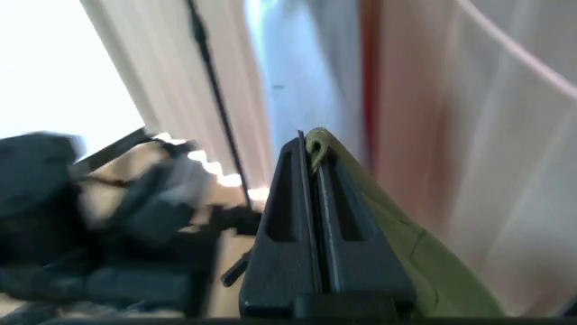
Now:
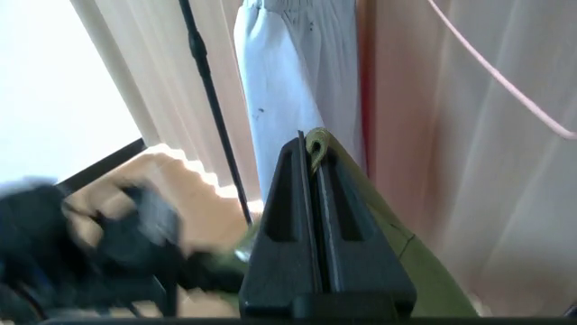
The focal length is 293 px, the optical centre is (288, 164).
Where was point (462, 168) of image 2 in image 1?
[467, 155]
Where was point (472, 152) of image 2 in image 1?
[479, 138]
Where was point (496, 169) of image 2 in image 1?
[503, 156]
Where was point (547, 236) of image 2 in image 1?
[554, 226]
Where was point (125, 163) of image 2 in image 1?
[125, 154]
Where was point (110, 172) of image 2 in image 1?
[112, 162]
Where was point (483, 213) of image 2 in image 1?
[488, 202]
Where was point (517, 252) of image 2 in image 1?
[521, 242]
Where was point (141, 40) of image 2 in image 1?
[142, 26]
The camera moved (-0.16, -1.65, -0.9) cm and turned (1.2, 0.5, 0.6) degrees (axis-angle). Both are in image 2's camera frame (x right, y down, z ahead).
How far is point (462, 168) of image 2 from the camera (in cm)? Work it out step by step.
Match in image 1: (467, 155)
Lens distortion: small
With the camera's turn undone = (467, 155) rotated by (-1.2, -0.5, -0.6) degrees = (463, 159)
Shift in y = 159 - 168 = -9 px, too small to triangulate
Depth: about 54.6 cm
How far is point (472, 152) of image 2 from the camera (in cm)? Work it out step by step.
Match in image 1: (479, 138)
Lens distortion: small
With the camera's turn undone = (479, 138) rotated by (-1.2, -0.5, -0.6) degrees = (475, 142)
Shift in y = 142 - 152 = -10 px
Pixels from centre = 142 - 164 = -22 px
Depth = (focal length * move down - pixels from centre * move ahead) / shift = (293 * (-1.65) - (-22) * (-0.9)) / (-10) = (-483.45 - 19.8) / (-10) = -503.25 / (-10) = 50.3 cm
